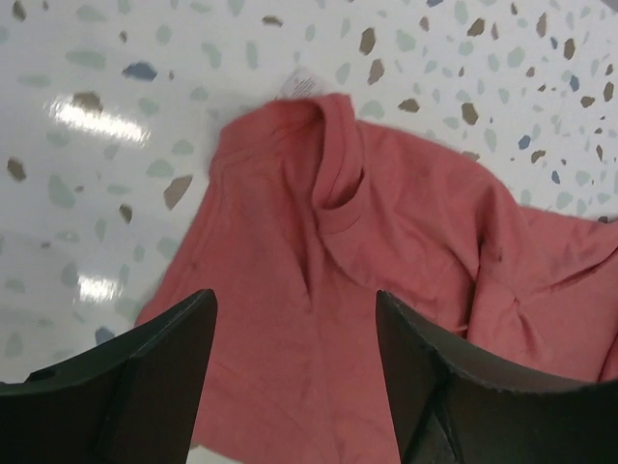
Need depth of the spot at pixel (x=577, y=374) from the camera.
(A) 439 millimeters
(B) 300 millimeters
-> A
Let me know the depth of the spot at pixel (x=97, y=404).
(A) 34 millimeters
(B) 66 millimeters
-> B
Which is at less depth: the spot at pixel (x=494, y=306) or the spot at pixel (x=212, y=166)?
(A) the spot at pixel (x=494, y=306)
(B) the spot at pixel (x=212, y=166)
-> B
